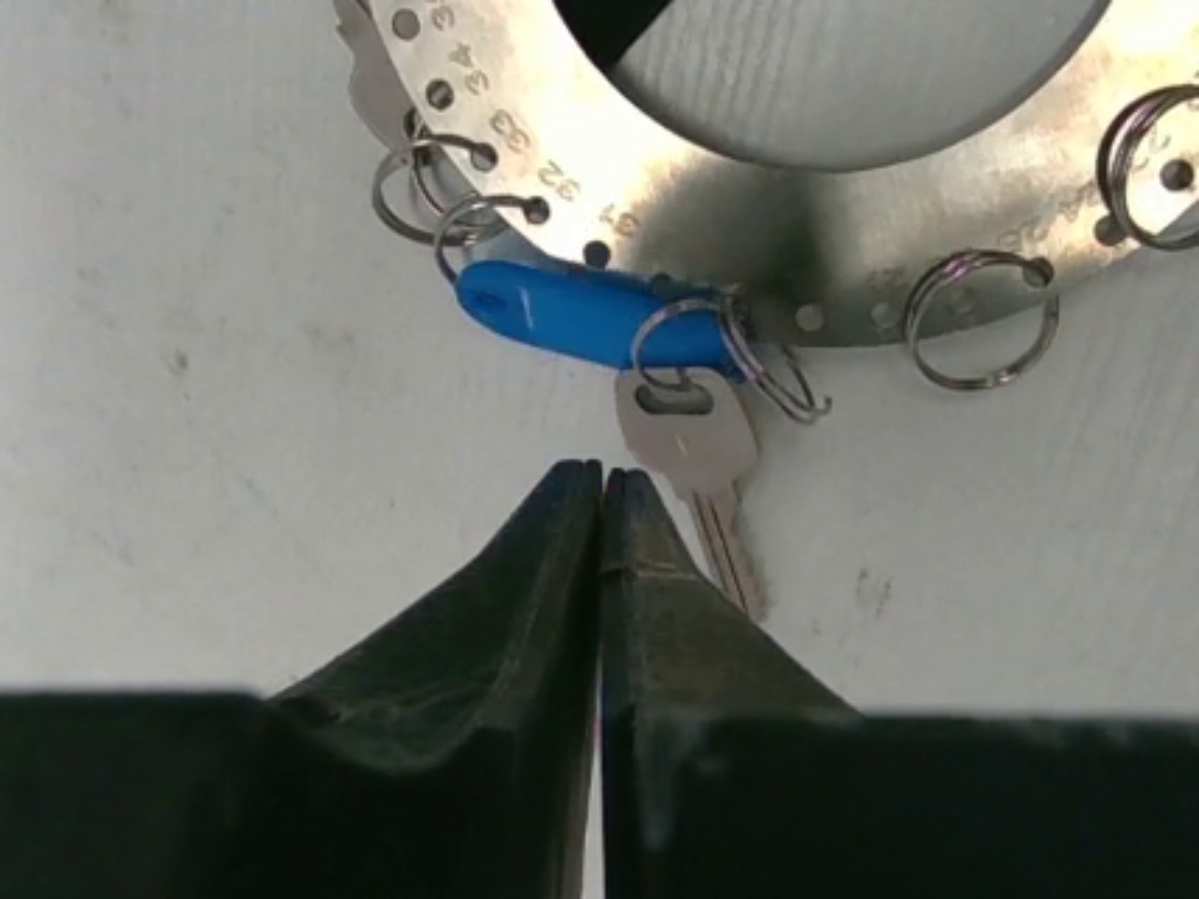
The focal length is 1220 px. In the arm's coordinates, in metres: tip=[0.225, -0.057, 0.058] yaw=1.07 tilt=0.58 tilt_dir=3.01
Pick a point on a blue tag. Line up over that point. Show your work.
Blue tag: pixel (567, 312)
Going straight down, the gripper lands at: (683, 365)
Offset right in the image ≈ -0.019 m
Offset up in the image ≈ 0.007 m
Image right, in the arm's axes = (cos(yaw), sin(yaw)) = (cos(1.07), sin(1.07)) = (0.480, 0.877)
Image up, in the arm's axes = (-sin(yaw), cos(yaw)) = (-0.877, 0.480)
Move = offset right * image right + offset up * image up = -0.019 * (0.480, 0.877) + 0.007 * (-0.877, 0.480) = (-0.015, -0.013) m
New position = tip + move = (0.225, -0.057) + (-0.015, -0.013) = (0.210, -0.070) m
Distance to move = sqrt((-0.015)^2 + (-0.013)^2) = 0.01985 m
Lined up already (within 0.02 m)? 0.01985 < 0.02, so yes
